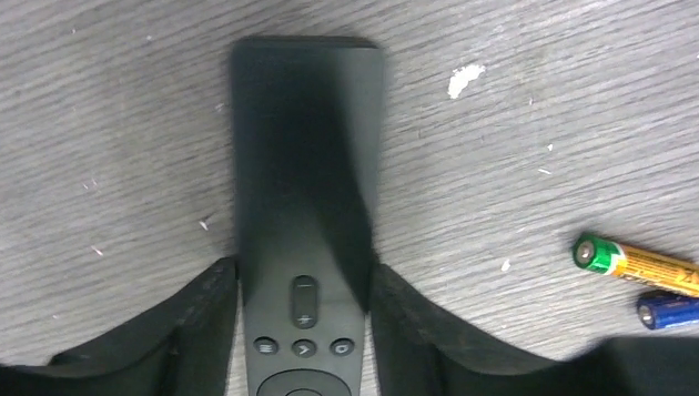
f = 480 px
The point at <145, 181> is less than 82 millimeters from camera, true?
A: No
B: Yes
A
How much farther away does the point at <78, 295> sit than the point at <351, 90>?
A: 31 millimeters
B: 15 millimeters
A
If you stretched a string from the point at <496, 298> straight to the point at <145, 181>, how long would it be?
A: 117 millimeters
B: 187 millimeters
A
Along the viewing direction, how far away is the point at <496, 298>?
A: 162 millimeters
B: 77 millimeters
A
Can you see whether the point at <262, 91> or the point at <73, 252> is farther from the camera?
A: the point at <262, 91>
B: the point at <73, 252>
B
Between the point at <351, 90> and the point at <262, 91>, what's the distance?
A: 43 millimeters
B: 86 millimeters
C: 21 millimeters
C
what depth is the point at <16, 219> at
A: 133 millimeters
B: 236 millimeters
A
Roughly how far is the point at <73, 252> from the point at <16, 219> in the actual scene?
19 millimeters.
